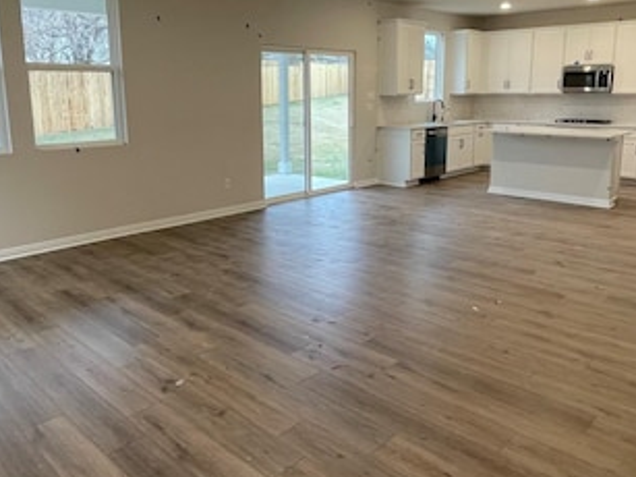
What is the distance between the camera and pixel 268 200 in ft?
22.5

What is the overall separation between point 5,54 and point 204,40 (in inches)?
79.2

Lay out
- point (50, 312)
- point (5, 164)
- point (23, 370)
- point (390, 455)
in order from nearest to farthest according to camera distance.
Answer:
point (390, 455) < point (23, 370) < point (50, 312) < point (5, 164)

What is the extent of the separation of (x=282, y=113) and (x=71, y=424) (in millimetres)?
5249

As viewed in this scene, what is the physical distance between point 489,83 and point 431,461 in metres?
8.56

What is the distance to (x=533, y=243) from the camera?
198 inches

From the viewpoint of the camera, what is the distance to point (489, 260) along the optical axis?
4.59 meters

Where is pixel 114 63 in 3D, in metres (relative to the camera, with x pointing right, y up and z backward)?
(-2.00, 1.75, -5.14)

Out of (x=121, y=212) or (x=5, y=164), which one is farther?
(x=121, y=212)

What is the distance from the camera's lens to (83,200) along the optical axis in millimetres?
5177

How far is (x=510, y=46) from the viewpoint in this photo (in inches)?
354

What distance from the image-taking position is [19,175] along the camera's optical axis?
4706mm

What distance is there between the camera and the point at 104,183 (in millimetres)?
5292

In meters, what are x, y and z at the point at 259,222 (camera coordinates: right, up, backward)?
(-0.65, 0.21, -5.98)

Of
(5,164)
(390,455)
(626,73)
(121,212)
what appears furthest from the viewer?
(626,73)

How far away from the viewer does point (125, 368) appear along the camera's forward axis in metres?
2.91

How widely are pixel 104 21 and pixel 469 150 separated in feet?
20.8

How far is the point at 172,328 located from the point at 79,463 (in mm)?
1203

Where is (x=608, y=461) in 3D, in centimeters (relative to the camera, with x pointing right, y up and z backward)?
(115, -86, -218)

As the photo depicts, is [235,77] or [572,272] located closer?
[572,272]

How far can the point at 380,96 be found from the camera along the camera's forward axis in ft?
26.6

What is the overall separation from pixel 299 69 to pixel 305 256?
3.22 m
